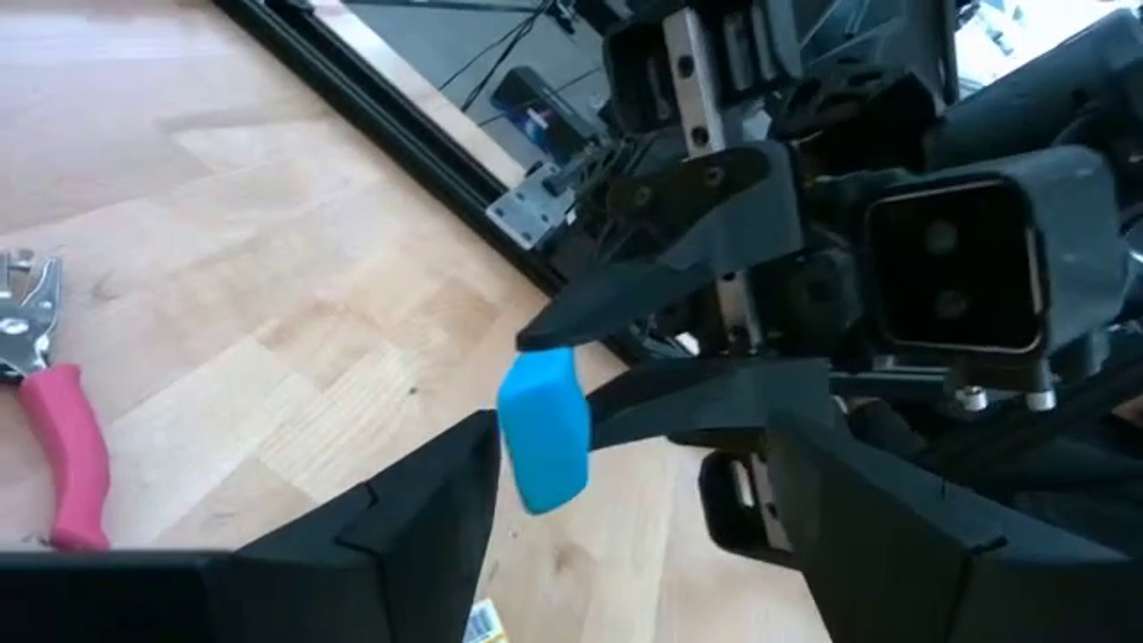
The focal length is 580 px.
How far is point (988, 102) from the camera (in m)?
0.190
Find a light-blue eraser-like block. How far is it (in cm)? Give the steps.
Position in the image: (542, 402)
Opposite edges: (505, 440), (588, 417)
Size in the image = sqrt((588 - 505)^2 + (440 - 417)^2) = 86 px
Real size ≈ 1.5 cm
Depth = focal length * real size / size in the image = 580 * 1.5 / 86 = 10.1 cm
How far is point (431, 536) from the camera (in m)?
0.071
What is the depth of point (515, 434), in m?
0.098
